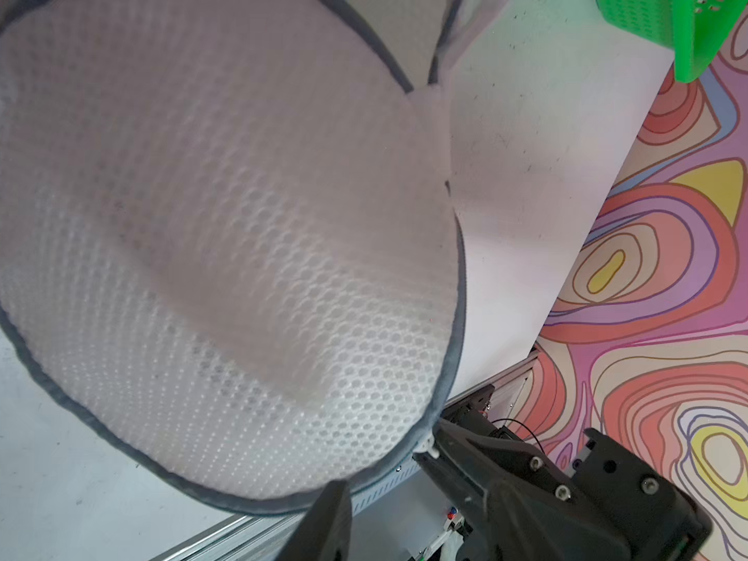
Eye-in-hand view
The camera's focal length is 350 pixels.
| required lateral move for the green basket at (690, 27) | right |
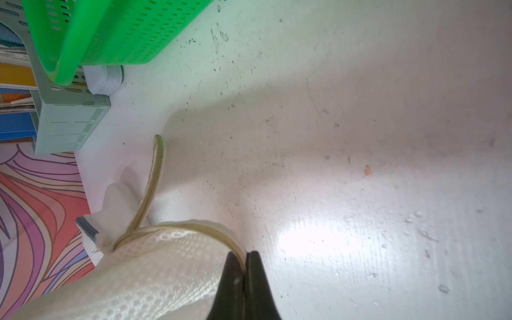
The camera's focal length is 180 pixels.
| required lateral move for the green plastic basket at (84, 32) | left |
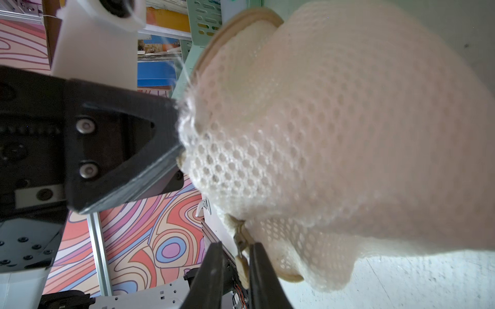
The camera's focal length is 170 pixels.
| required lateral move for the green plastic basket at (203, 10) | left |
